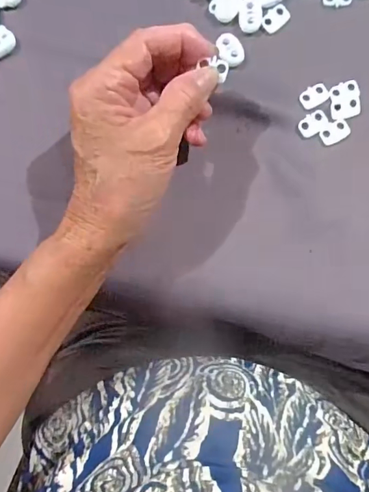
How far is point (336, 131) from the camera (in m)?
0.268
